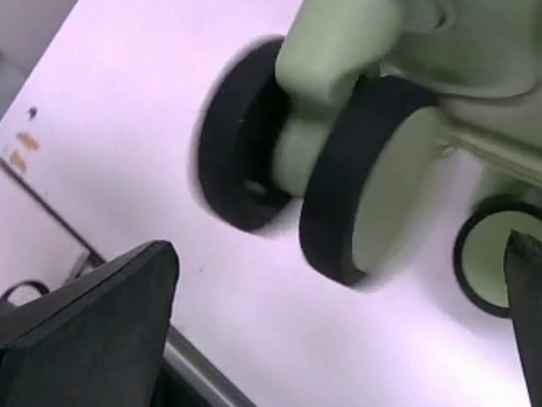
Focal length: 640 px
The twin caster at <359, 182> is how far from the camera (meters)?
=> It's roughly 0.142m from the lens.
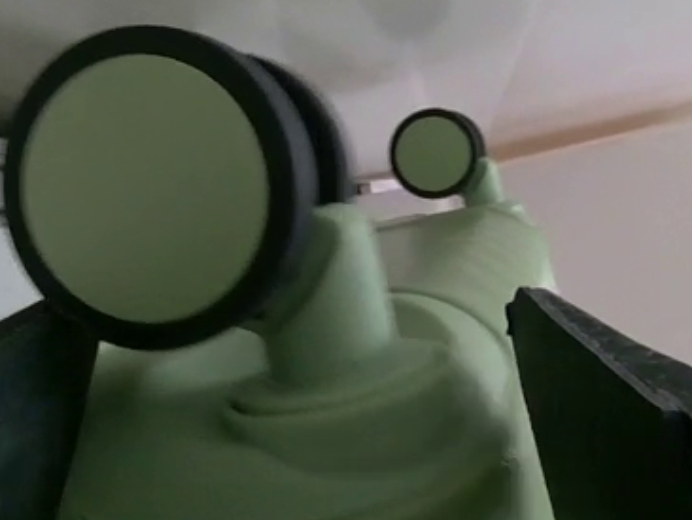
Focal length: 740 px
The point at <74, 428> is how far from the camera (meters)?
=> It's roughly 0.137m from the lens.
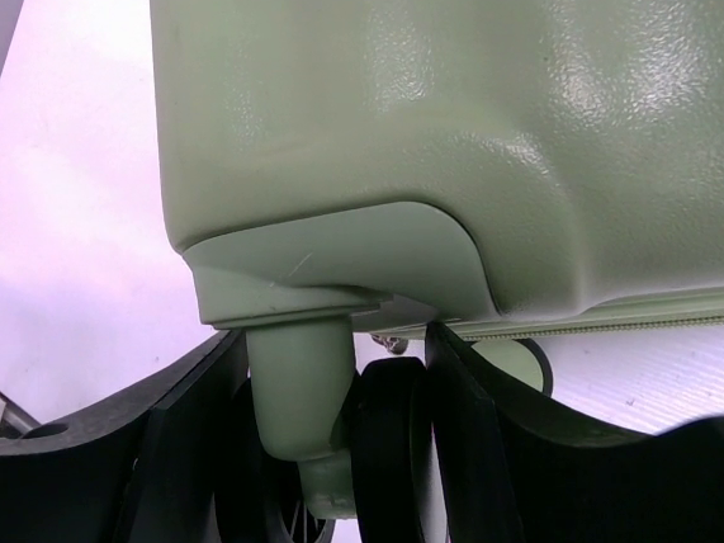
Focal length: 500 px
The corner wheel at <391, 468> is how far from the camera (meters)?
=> It's roughly 0.101m from the lens.
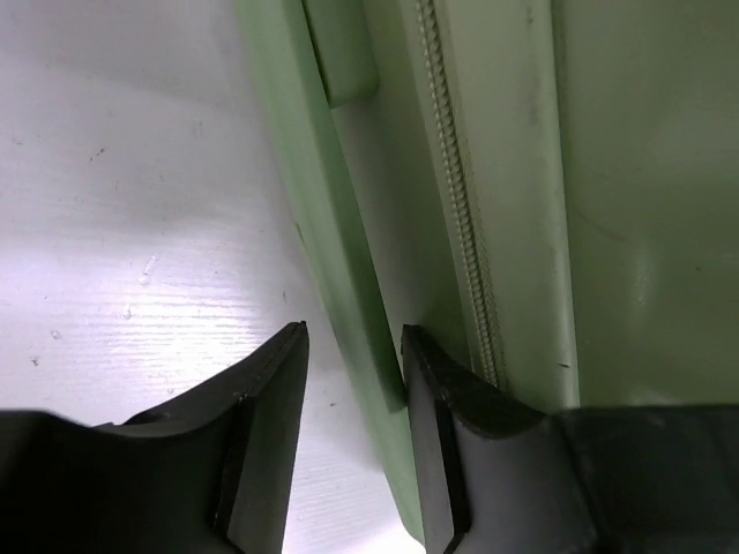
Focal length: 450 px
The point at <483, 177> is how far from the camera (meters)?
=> It's roughly 0.099m from the lens.
